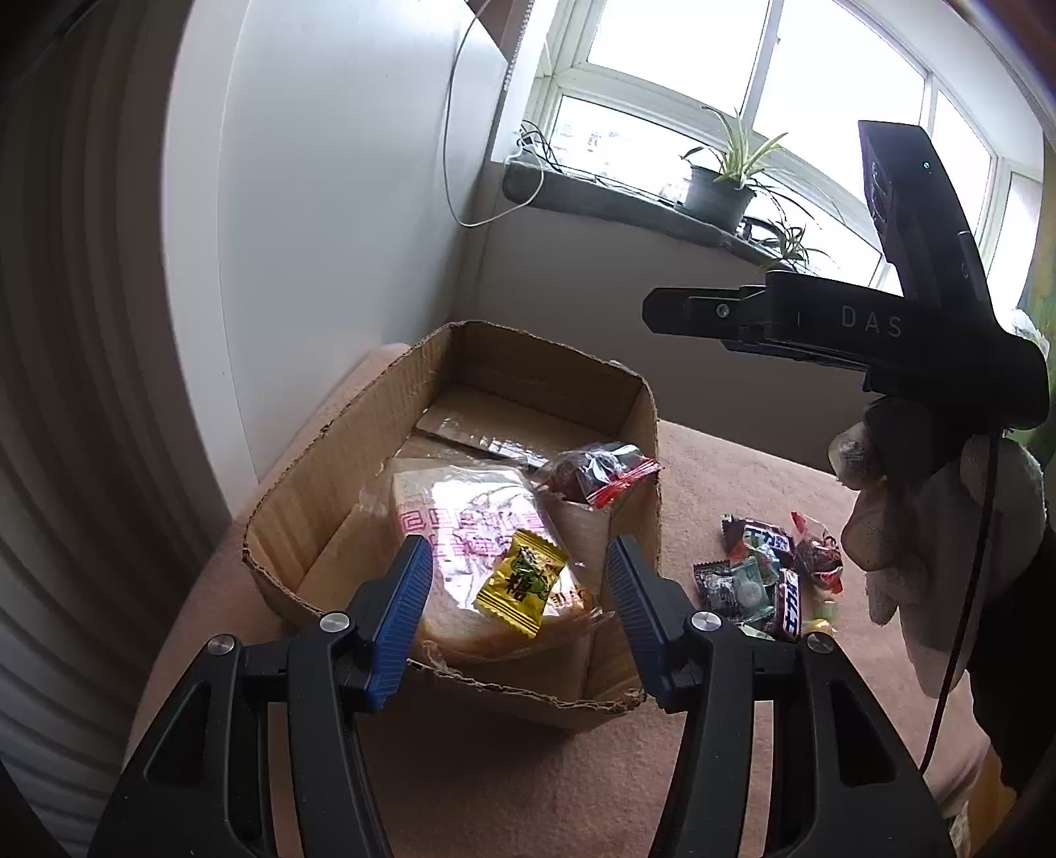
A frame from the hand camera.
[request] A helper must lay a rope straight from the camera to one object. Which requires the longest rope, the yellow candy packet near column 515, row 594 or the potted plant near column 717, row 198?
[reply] the potted plant
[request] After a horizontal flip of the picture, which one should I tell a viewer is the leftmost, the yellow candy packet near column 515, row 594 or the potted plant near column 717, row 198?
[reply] the potted plant
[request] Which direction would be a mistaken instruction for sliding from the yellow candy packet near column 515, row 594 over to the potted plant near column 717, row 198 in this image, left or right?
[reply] left
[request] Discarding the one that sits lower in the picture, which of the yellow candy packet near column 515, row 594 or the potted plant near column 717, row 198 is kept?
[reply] the potted plant
